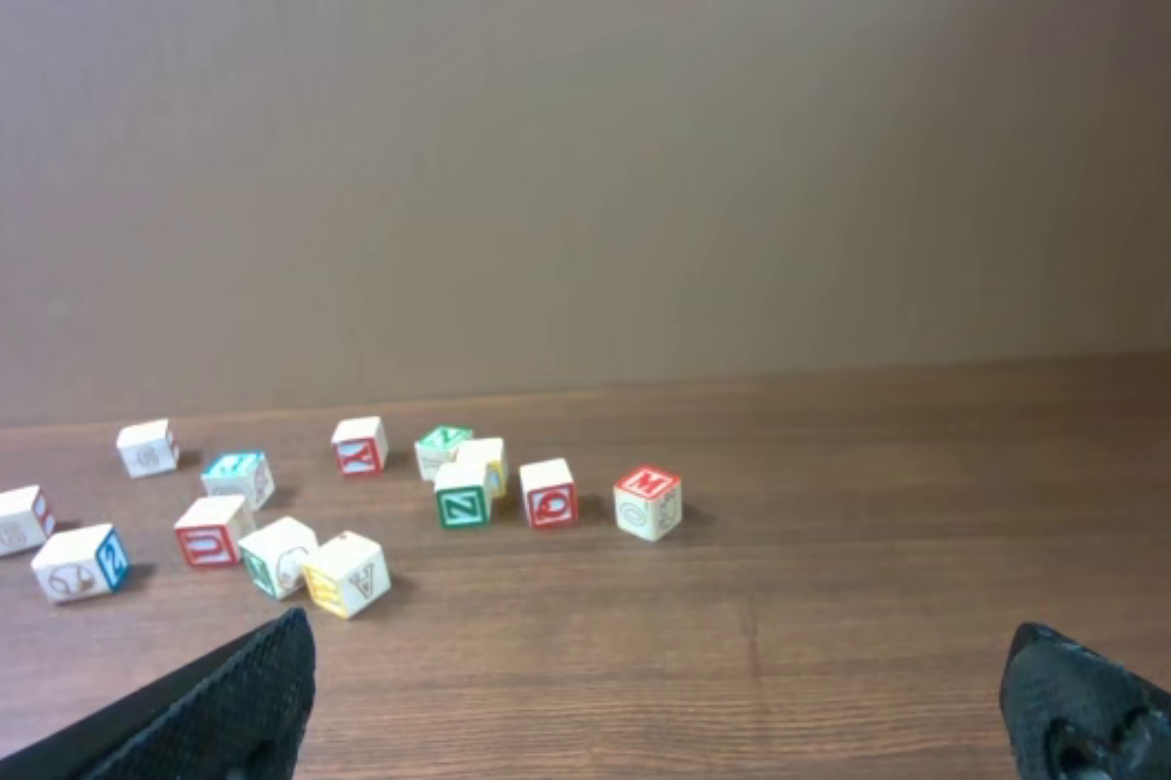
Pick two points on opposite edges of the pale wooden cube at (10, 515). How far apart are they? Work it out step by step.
Real size ≈ 3.6 cm
Edges: (4, 493), (19, 548)
Size in pixels = sqrt((19 - 4)^2 + (548 - 493)^2) = 57 px
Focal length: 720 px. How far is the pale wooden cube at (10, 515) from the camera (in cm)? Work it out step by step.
Depth = focal length * real size / size in pixels = 720 * 3.6 / 57 = 45.5 cm
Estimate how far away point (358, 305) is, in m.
0.595
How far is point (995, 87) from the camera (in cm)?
54.5
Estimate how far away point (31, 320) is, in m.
0.587
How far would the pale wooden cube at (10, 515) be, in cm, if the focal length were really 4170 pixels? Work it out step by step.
Depth = focal length * real size / size in pixels = 4170 * 3.6 / 57 = 263.4 cm
